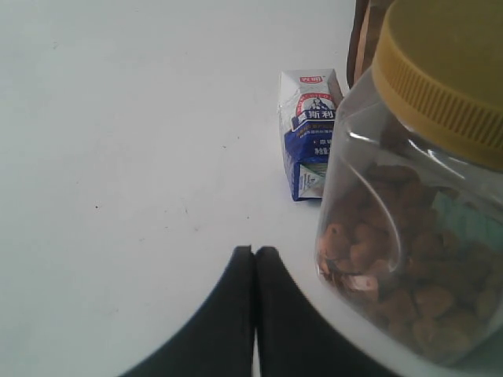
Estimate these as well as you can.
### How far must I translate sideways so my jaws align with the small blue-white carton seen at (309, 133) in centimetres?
4 cm to the right

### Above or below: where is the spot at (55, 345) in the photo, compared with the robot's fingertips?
below

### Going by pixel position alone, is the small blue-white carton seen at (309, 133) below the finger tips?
no

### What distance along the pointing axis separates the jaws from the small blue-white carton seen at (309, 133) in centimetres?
14 cm

